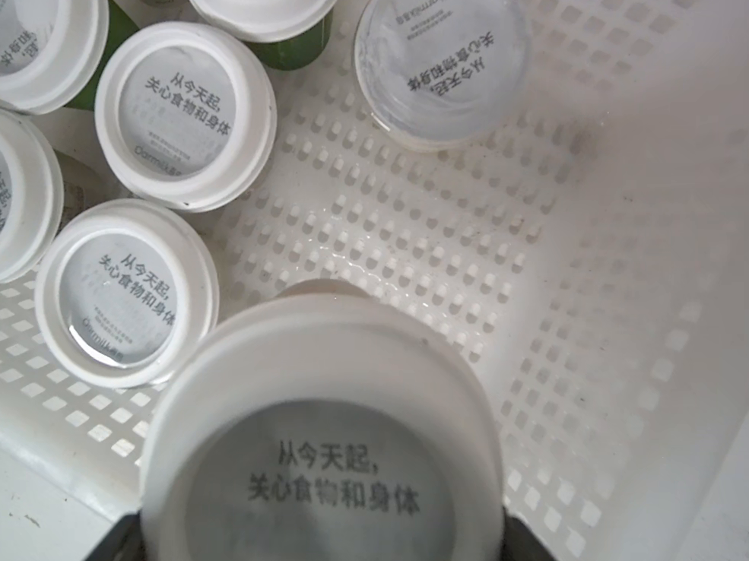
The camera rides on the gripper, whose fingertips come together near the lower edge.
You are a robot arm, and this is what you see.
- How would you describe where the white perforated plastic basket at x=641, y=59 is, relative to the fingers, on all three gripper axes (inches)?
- 5.6 in to the right / 2.3 in up / 6.8 in forward.
